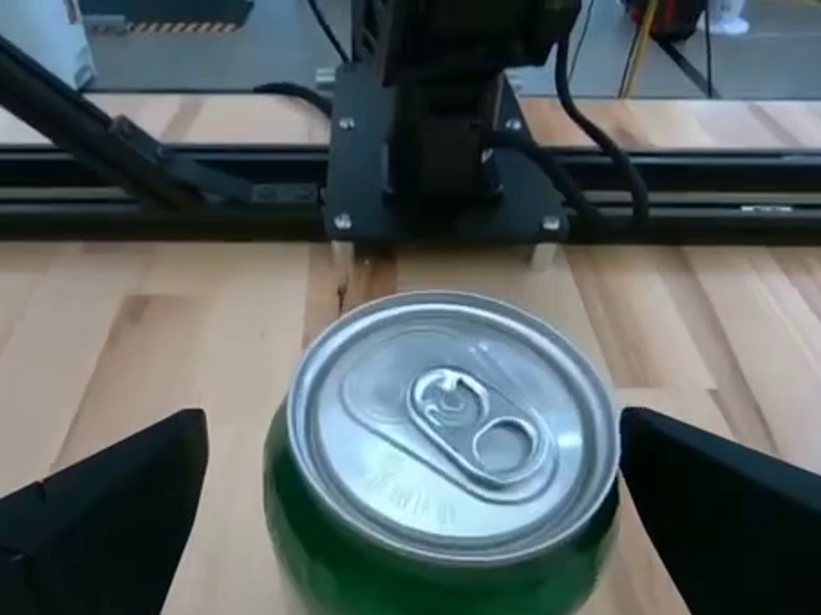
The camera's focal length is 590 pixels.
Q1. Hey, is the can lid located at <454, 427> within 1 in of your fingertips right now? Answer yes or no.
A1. yes

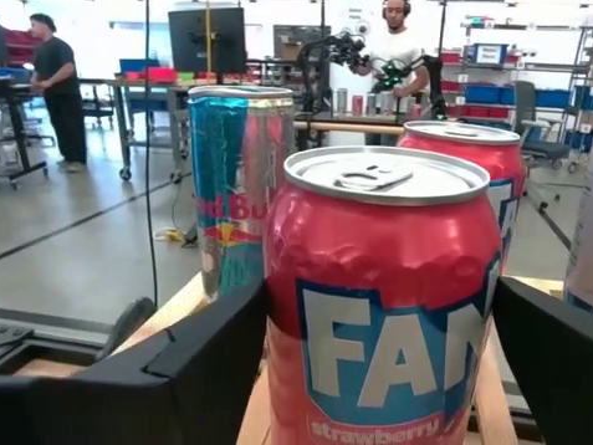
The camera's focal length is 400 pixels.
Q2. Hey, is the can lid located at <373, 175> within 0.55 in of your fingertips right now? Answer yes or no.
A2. no

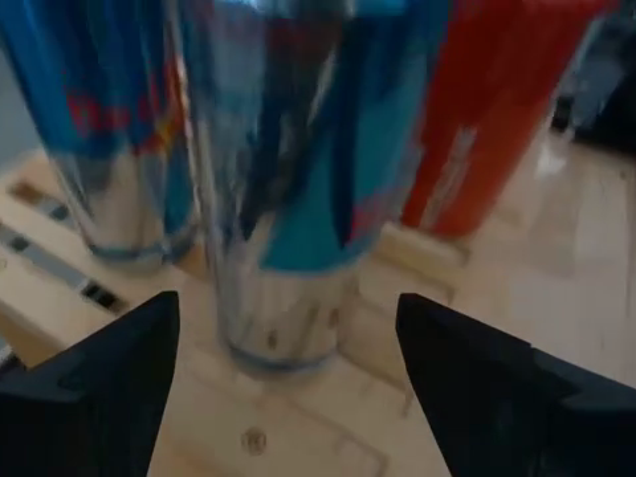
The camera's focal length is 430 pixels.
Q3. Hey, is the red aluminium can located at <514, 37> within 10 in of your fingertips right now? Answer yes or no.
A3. yes

